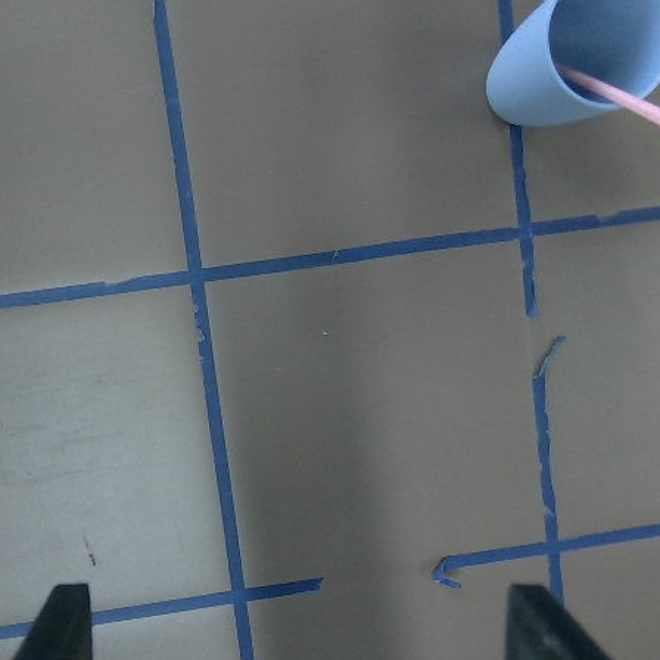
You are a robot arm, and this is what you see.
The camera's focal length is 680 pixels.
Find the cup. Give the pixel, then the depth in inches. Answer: (x=547, y=89), 16 in
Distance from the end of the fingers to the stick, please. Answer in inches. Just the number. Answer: 14
